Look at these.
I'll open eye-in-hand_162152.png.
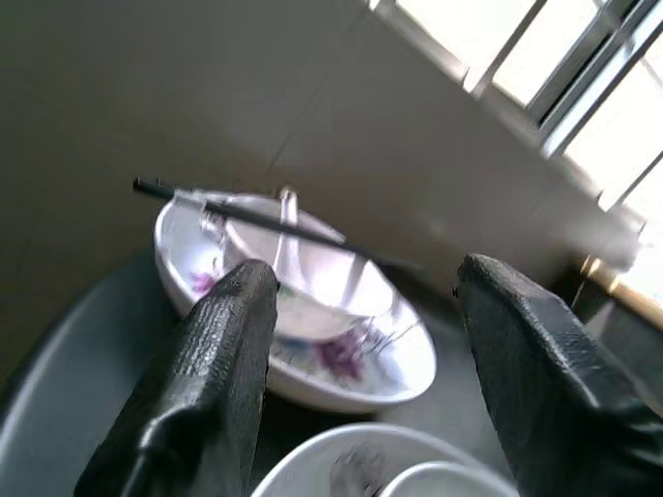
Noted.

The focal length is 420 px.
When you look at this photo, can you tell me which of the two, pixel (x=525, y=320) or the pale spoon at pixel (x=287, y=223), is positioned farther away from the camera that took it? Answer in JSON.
{"value": "pale spoon at pixel (x=287, y=223)"}
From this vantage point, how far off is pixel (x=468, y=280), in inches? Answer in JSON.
{"value_in": 3.8}
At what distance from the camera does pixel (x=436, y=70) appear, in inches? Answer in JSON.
{"value_in": 19.9}
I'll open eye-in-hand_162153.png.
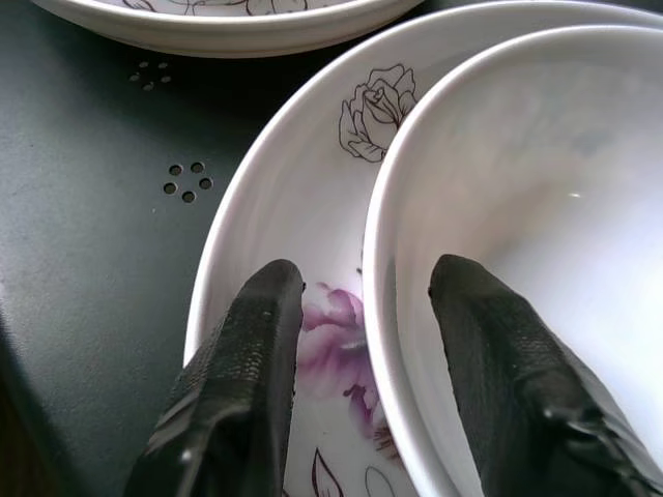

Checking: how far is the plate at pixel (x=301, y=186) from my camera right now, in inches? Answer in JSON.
{"value_in": 5.1}
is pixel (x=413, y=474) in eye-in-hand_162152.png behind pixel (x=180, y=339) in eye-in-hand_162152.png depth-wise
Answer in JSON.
{"value": true}
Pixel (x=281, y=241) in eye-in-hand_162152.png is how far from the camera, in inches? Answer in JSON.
{"value_in": 12.3}
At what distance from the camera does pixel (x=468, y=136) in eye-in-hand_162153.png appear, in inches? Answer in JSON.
{"value_in": 4.4}
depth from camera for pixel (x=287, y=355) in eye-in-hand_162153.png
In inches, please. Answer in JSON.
{"value_in": 3.0}
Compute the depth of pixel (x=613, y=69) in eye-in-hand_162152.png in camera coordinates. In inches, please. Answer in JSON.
{"value_in": 25.7}
